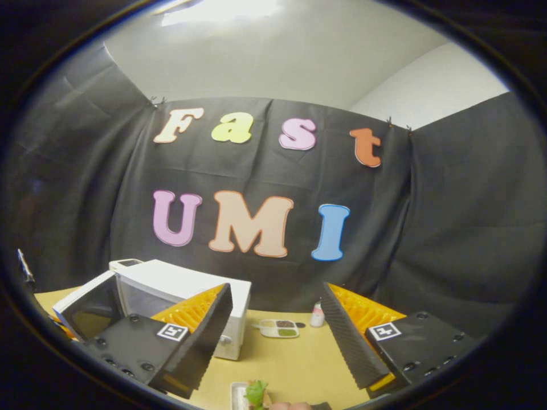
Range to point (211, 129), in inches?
36.8 in or so.

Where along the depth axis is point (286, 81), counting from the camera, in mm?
It's roughly 1921 mm from the lens.

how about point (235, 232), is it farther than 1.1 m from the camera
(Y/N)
N

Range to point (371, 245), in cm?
82.2 cm, roughly.

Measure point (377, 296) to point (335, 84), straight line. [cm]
Best guess: 273.1 cm.

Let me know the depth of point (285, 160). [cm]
Point (285, 160) sits about 91.5 cm away.

